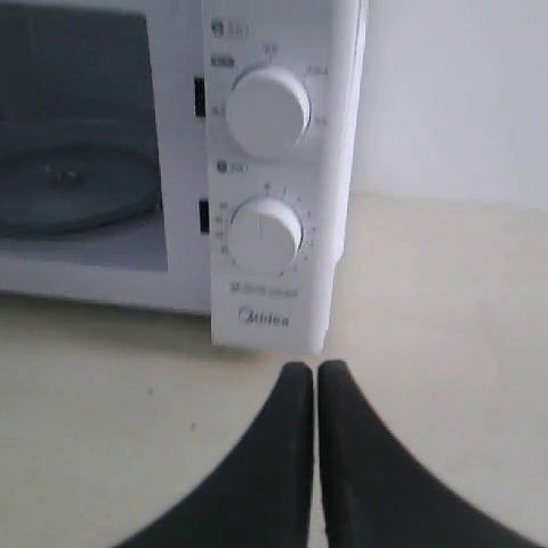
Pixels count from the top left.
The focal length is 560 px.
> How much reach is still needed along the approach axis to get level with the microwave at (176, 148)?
9.9 inches
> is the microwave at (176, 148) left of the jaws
Yes
